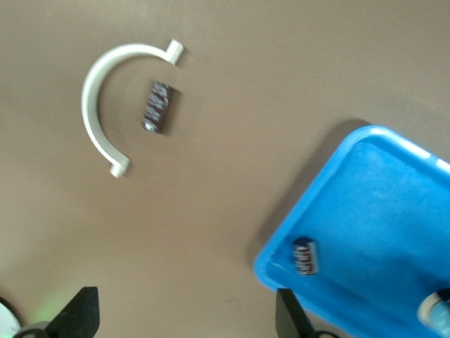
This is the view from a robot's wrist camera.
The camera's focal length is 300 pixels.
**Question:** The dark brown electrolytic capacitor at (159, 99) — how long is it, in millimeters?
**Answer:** 62 mm.

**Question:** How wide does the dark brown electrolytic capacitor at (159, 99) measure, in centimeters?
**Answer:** 2.7 cm.

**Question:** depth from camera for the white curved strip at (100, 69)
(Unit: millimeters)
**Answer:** 393 mm.

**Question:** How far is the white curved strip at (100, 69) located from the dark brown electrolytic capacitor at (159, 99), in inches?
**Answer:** 3.6 in.

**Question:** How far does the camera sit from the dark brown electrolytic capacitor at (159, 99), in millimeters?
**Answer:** 382 mm.

